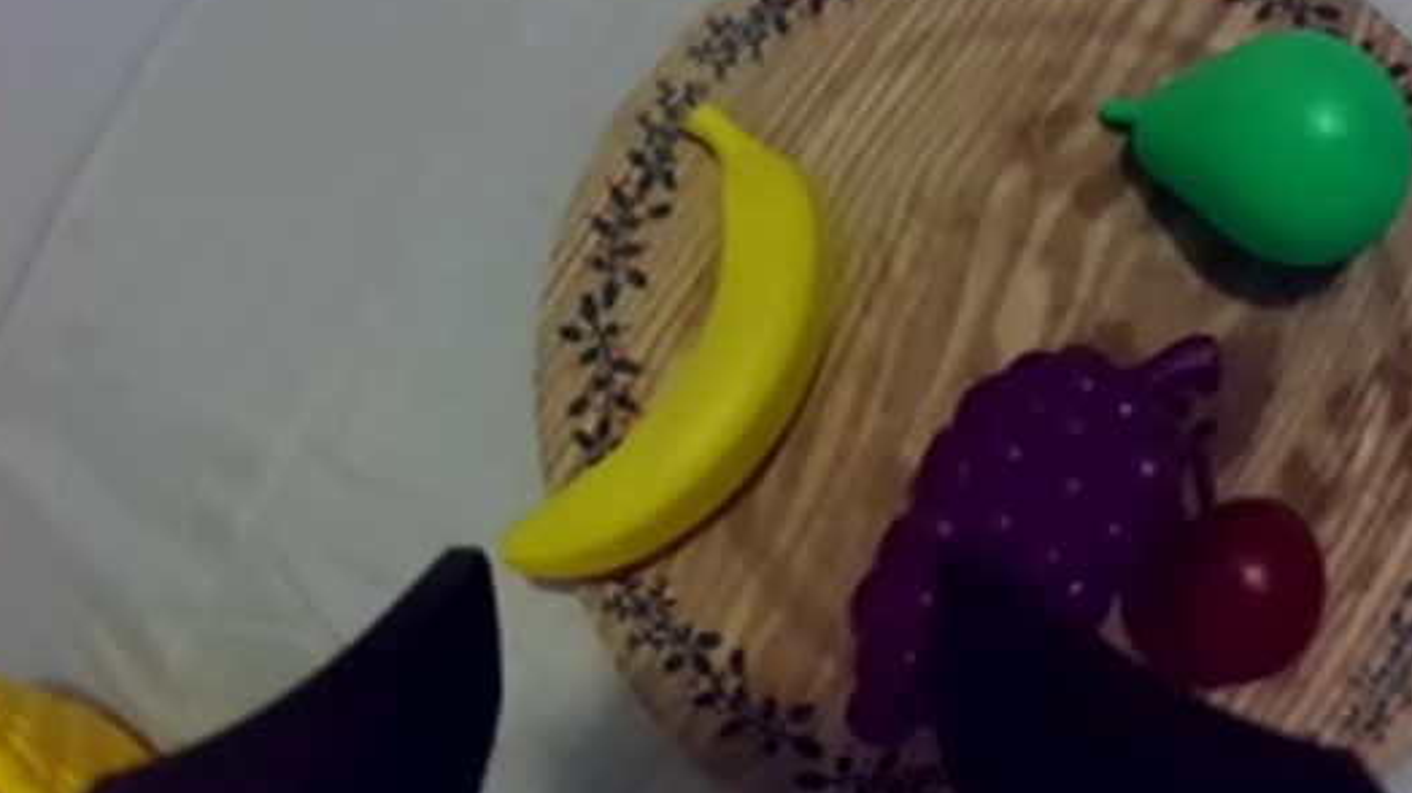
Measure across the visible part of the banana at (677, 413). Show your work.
Actual span ≈ 13.4 cm
Endpoints: (610, 570), (787, 162)
Span in the image = √((787 − 610)² + (570 − 162)²) = 445 px
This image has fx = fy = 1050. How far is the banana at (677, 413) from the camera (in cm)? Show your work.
Depth = focal length × actual span / span in the image = 1050 × 13.4 / 445 = 31.6 cm
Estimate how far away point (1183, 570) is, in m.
0.252
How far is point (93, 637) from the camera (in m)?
0.399
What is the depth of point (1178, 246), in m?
0.301
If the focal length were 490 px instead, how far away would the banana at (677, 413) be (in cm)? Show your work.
Depth = focal length × actual span / span in the image = 490 × 13.4 / 445 = 14.8 cm
